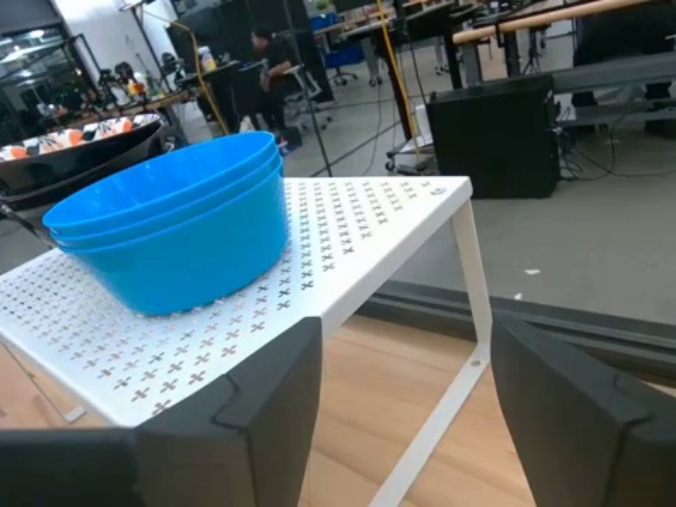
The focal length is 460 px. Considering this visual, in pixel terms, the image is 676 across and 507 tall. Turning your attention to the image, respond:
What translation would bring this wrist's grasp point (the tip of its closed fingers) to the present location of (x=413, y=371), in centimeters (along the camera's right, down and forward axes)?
(4.3, 7.5, 25.4)

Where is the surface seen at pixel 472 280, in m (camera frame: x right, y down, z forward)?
(0.094, 0.019, 0.312)

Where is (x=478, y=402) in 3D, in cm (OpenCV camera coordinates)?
(9.7, 10.3, 31.0)

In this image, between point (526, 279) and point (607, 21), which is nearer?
point (526, 279)

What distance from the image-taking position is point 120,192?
0.275 metres

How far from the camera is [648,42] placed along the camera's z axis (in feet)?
7.540

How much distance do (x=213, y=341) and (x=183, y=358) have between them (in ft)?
0.045

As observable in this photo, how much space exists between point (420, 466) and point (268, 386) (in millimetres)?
246

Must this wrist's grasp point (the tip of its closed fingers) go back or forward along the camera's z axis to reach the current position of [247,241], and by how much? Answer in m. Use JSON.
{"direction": "forward", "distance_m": 0.116}

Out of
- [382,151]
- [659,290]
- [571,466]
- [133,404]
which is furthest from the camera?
[382,151]

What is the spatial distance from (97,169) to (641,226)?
7.512 feet

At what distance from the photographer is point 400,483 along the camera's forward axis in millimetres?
275

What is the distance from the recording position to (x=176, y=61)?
4789mm

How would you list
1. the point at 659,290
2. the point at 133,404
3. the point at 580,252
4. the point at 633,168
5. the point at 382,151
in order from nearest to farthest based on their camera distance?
the point at 133,404 → the point at 659,290 → the point at 580,252 → the point at 633,168 → the point at 382,151

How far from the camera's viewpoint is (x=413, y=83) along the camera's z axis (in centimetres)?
503.8

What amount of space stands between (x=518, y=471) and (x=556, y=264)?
1.904m

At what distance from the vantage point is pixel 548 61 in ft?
11.501

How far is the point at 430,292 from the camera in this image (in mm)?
436

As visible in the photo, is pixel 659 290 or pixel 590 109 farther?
pixel 590 109

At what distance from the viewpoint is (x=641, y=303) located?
158.2cm

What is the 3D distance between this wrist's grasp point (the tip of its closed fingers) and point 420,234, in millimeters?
142

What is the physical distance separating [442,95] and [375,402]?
252.2cm

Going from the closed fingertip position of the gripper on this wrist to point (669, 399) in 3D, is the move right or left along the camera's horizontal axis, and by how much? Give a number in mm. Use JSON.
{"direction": "right", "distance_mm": 31}

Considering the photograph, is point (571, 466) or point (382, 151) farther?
point (382, 151)

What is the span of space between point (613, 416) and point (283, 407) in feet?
0.157

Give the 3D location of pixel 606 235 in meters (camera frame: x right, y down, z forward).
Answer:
(1.230, -0.081, 2.010)

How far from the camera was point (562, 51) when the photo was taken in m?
3.662
